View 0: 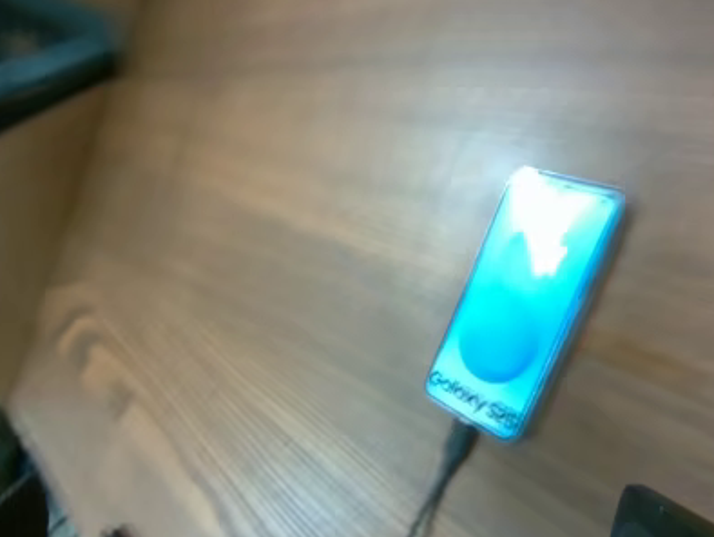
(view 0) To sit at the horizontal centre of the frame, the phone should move left.
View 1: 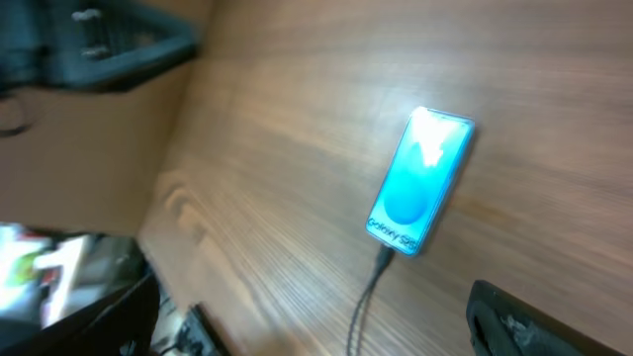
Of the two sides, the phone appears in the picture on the right.
